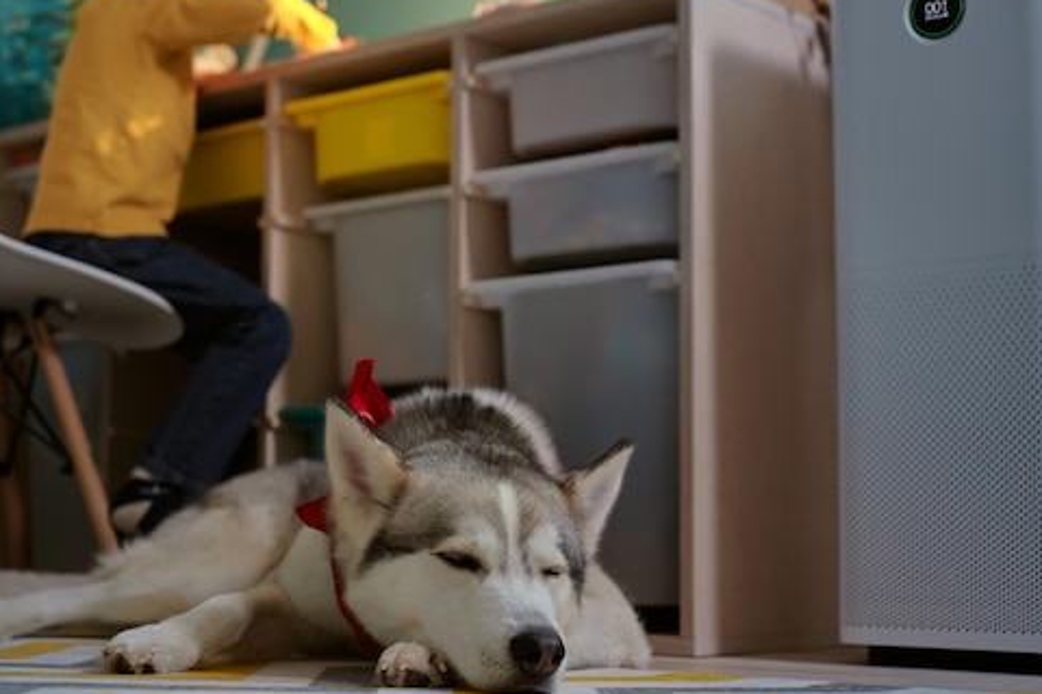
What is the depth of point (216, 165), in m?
3.18
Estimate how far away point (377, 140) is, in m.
2.87
